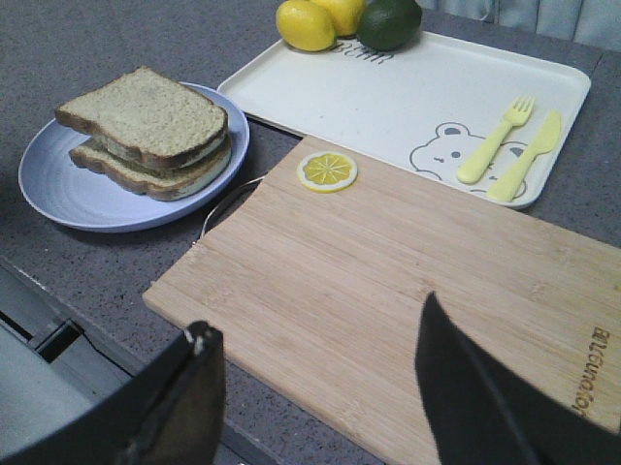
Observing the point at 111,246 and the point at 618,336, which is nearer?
the point at 618,336

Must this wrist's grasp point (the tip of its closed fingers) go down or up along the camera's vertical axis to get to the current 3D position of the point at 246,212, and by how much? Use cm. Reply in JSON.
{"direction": "up", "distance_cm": 4.0}

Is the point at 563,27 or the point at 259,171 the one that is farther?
the point at 563,27

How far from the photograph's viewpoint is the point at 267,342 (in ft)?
1.136

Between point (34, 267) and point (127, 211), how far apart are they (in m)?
0.091

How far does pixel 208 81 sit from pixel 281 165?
8.44 inches

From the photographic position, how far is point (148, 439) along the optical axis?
7.1 cm

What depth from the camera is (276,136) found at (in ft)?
1.747

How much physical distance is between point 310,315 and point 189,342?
0.873 ft

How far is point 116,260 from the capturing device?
425 millimetres

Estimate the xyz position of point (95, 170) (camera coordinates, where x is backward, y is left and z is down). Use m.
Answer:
(-0.491, 0.216, -0.052)

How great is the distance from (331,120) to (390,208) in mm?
161

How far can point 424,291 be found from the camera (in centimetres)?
36.9

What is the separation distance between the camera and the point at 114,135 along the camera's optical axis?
1.461 feet

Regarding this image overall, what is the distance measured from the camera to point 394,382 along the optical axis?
12.69 inches

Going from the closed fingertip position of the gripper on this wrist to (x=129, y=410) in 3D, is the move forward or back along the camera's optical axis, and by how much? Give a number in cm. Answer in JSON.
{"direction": "back", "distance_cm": 4.1}

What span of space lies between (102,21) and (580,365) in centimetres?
77.0

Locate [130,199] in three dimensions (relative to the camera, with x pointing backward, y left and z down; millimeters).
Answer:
(-469, 173, -22)

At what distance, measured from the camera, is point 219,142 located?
0.474 m

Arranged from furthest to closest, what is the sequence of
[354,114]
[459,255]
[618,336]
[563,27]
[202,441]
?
[563,27]
[354,114]
[459,255]
[618,336]
[202,441]

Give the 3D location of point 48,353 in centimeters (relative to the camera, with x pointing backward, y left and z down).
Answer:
(-62.8, 33.8, 17.2)

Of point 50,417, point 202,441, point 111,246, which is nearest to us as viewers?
point 202,441

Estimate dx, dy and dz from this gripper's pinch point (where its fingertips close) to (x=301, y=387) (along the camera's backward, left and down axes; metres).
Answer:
(-0.207, 0.007, 0.081)

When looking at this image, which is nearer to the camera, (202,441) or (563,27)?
(202,441)

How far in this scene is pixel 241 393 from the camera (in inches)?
13.26

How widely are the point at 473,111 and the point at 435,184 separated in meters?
0.147

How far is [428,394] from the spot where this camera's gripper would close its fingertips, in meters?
0.027
